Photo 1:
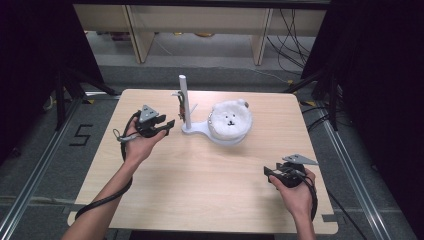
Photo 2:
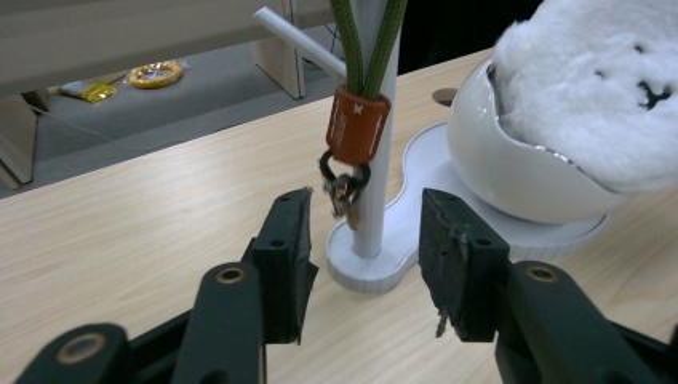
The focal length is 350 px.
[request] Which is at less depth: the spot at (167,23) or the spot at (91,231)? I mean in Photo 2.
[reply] the spot at (91,231)
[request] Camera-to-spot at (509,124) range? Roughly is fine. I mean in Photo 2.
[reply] ~0.20 m
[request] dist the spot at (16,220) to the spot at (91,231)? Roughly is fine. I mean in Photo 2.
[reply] ~0.07 m
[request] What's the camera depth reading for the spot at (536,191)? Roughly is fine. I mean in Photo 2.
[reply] ~0.21 m
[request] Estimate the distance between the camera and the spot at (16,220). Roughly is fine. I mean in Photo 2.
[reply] ~0.29 m
